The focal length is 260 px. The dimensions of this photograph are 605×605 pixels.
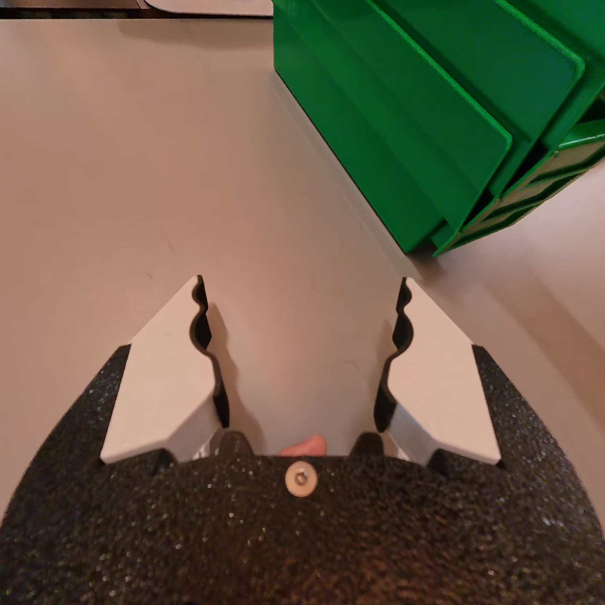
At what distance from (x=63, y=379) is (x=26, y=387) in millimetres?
15

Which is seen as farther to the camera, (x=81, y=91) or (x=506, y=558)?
(x=81, y=91)

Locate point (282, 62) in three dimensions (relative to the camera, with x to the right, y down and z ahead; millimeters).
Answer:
(-20, -248, 266)

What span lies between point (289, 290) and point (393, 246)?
9.8 cm

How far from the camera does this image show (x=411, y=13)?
137mm

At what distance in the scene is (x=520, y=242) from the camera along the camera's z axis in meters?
0.245

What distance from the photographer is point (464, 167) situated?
0.137 m

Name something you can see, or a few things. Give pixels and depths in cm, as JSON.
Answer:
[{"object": "counter", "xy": [128, 159], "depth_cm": 20.1}]

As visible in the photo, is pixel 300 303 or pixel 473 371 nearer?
pixel 473 371

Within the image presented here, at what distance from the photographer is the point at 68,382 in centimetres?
13.5

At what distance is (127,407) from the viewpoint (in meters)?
0.067

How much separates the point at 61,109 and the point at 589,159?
1.208 ft

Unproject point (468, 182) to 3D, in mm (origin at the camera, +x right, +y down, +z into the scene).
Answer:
(90, -65, 140)

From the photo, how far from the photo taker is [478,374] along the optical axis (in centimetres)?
7.7

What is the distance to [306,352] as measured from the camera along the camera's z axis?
0.540ft

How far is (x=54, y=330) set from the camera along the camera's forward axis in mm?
143

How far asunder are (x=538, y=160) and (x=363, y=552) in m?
0.161
